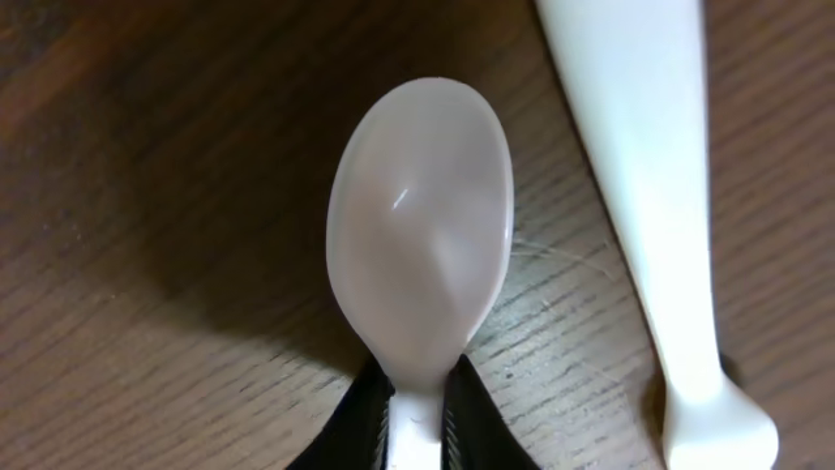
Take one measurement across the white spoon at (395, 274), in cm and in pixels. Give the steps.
Real size ≈ 3.4 cm
Edges: (329, 274), (504, 274)
Size in the image = 504 − 329 = 175 px
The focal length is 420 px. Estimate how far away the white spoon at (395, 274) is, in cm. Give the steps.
Depth = focal length × real size / size in the image = 420 × 3.4 / 175 = 8.2 cm
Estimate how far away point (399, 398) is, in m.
0.092
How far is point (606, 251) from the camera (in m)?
0.087
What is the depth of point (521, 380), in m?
0.100
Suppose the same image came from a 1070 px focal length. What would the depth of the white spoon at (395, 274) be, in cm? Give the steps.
Depth = focal length × real size / size in the image = 1070 × 3.4 / 175 = 20.8 cm
